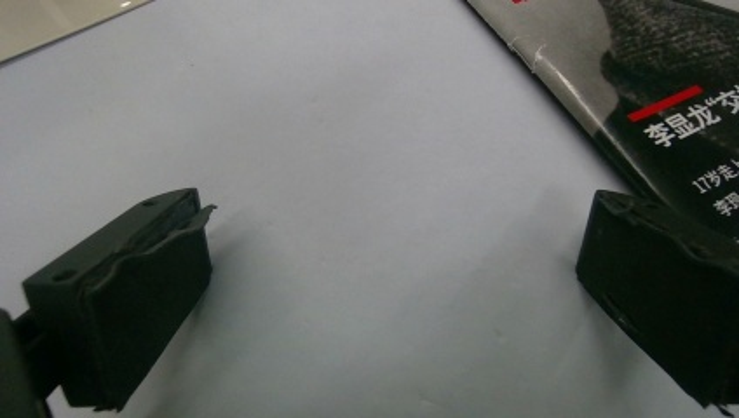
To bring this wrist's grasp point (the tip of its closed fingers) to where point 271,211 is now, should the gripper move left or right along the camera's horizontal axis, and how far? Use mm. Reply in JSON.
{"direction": "left", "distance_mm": 36}

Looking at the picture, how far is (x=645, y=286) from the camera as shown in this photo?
6.9 cm

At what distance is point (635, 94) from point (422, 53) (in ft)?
0.209

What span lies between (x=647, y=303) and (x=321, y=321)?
6.7 cm

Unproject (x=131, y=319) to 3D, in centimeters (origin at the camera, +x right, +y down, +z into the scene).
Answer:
(-3.8, 1.8, 6.0)

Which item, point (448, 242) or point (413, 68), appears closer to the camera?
point (448, 242)

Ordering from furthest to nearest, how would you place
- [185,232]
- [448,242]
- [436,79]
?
[436,79] > [448,242] > [185,232]

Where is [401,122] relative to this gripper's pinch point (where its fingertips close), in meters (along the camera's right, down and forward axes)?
(0.000, -0.028, 0.002)

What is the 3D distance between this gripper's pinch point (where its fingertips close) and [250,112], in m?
0.056

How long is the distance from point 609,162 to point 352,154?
7.4cm

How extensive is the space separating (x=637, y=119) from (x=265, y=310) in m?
0.112

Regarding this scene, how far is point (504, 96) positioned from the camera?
0.117 meters

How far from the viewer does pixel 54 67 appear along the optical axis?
120 millimetres

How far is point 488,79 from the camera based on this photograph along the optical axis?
120 millimetres

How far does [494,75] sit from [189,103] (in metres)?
0.095

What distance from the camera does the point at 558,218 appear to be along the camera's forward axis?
0.102 metres

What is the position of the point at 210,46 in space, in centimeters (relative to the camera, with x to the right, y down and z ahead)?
(-5.3, -5.4, 12.4)

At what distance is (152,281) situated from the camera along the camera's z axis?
6.5 cm

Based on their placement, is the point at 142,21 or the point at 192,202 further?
the point at 142,21

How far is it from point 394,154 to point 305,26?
0.189 feet

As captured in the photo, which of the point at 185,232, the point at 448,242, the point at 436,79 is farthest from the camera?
the point at 436,79

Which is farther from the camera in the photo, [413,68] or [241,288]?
[413,68]

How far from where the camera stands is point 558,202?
0.104 m

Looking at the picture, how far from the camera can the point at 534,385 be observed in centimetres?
8.6

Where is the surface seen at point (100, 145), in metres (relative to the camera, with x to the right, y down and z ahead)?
(-0.078, -0.019, 0.109)

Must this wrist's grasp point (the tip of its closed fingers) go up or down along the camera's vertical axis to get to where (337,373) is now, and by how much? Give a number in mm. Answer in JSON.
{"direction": "down", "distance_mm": 36}

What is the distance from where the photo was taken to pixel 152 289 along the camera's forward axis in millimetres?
65
